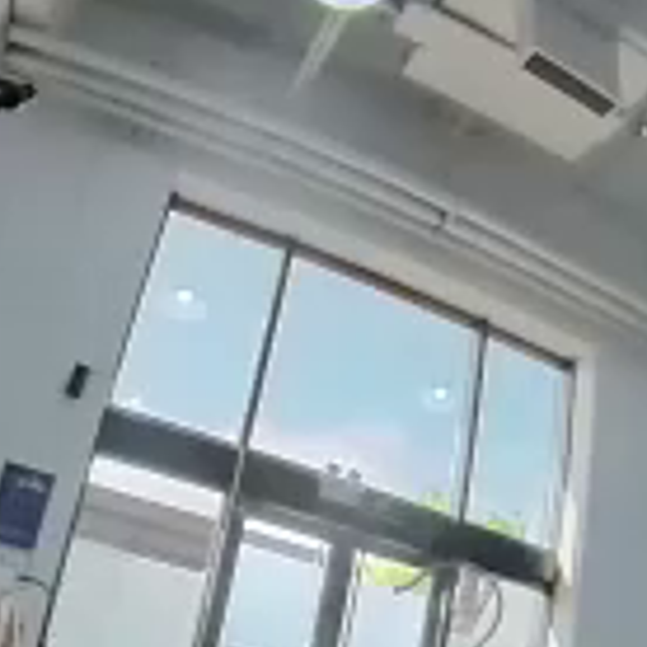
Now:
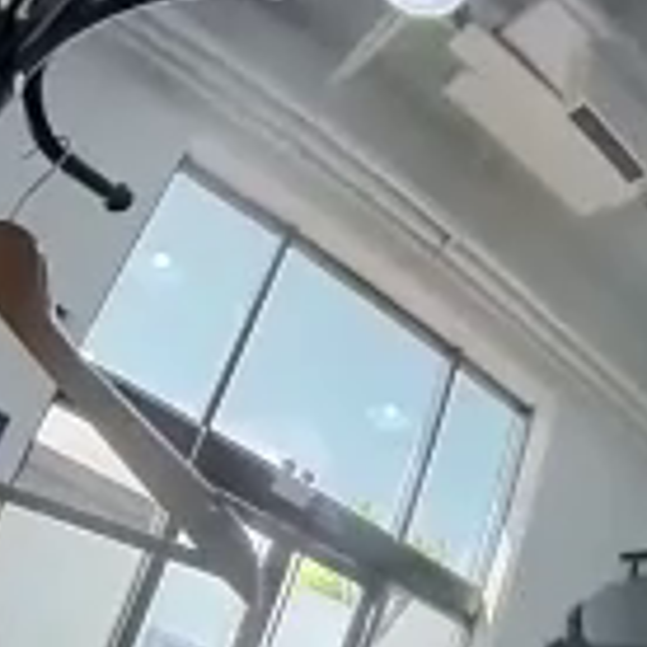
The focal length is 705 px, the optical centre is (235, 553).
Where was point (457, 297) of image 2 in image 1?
[469, 269]
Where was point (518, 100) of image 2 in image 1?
[473, 64]
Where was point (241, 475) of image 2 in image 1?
[288, 487]
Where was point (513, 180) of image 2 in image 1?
[498, 141]
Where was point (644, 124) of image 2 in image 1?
[604, 54]
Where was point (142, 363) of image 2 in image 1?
[173, 400]
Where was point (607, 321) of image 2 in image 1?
[627, 257]
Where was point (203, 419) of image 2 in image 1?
[241, 441]
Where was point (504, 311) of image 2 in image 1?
[519, 272]
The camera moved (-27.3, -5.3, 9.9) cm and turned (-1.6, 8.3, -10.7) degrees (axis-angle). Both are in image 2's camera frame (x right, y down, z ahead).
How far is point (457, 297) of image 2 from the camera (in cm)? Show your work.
In image 1: (469, 269)
Lens distortion: too large to triangulate
Depth by eye ≈ 520.7 cm
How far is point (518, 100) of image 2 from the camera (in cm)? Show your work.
In image 1: (473, 64)
Lens distortion: too large to triangulate
Depth by eye ≈ 386.2 cm
